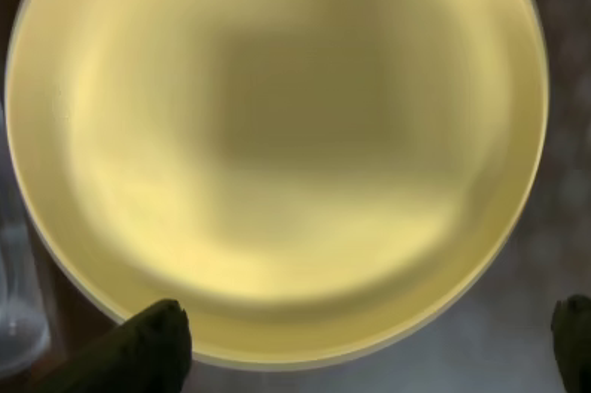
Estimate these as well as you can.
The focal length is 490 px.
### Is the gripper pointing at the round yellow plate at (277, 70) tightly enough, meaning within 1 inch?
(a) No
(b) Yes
a

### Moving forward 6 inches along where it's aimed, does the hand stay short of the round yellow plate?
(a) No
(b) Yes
a

